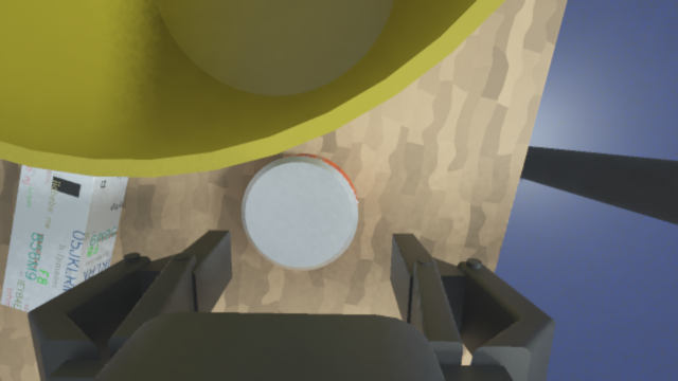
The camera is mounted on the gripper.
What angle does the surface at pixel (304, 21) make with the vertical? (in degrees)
90

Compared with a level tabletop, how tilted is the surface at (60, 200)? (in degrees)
0

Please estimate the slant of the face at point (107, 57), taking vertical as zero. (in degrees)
13

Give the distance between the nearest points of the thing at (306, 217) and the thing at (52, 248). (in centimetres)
10.2

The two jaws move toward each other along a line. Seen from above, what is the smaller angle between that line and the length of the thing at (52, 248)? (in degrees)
74

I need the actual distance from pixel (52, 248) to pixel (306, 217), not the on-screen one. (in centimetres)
18.8

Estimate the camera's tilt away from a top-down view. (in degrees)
10

